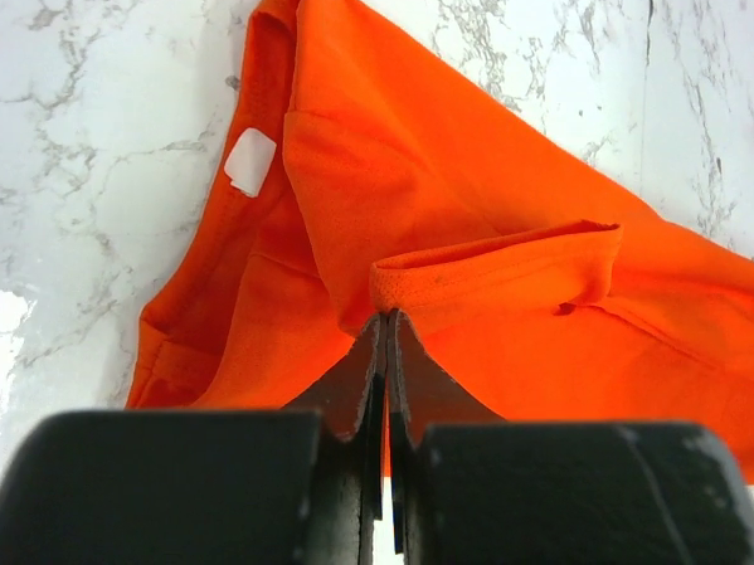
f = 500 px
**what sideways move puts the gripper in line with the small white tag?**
Left by 5.9cm

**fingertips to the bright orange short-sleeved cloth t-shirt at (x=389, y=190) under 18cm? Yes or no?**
Yes

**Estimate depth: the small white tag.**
Around 21.1cm

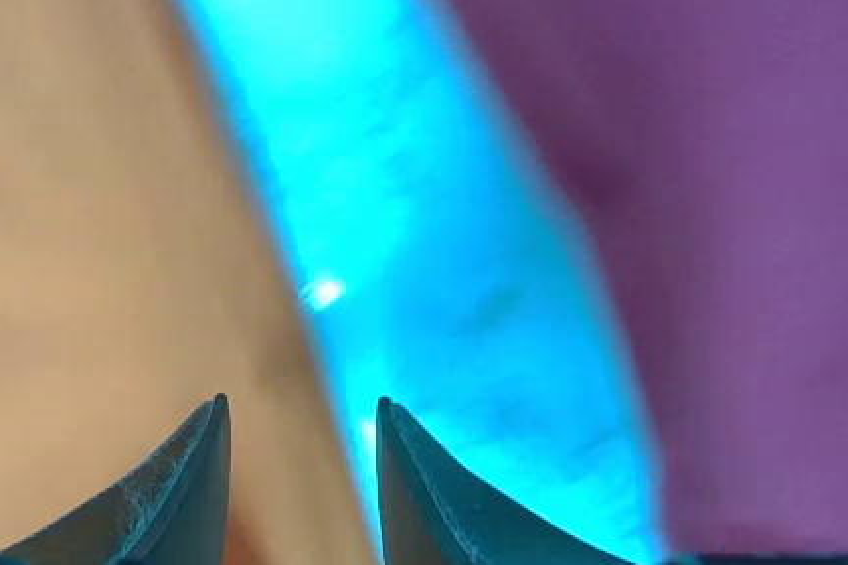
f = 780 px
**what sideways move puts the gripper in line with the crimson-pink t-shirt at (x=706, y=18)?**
Right by 6.1cm

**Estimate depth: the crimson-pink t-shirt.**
Around 11.4cm

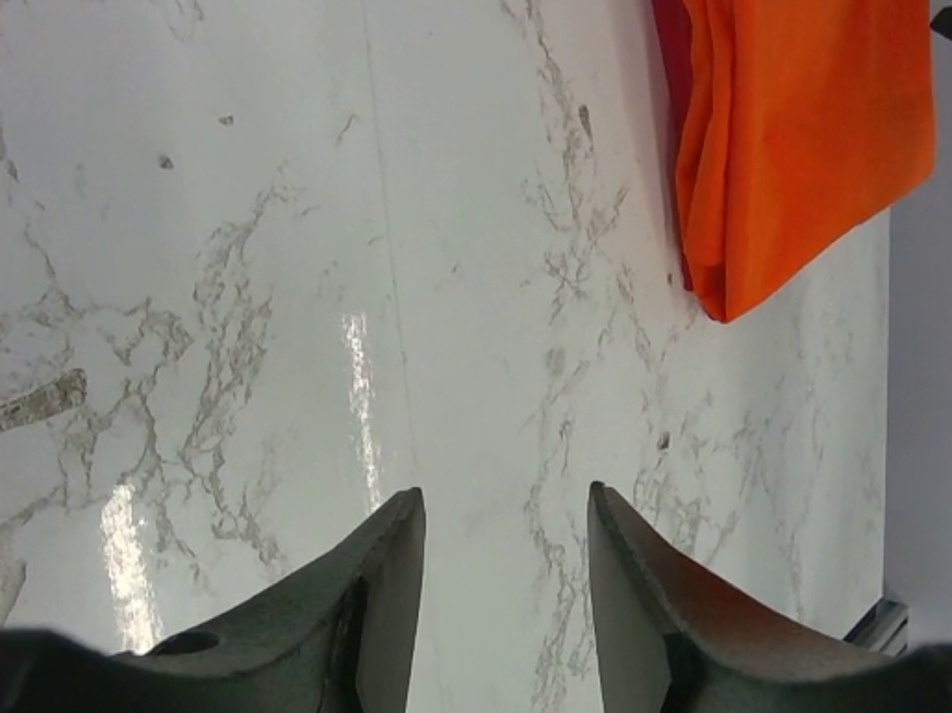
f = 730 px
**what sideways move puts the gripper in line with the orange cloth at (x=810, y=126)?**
Right by 15.7cm

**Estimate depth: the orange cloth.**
Around 37.1cm

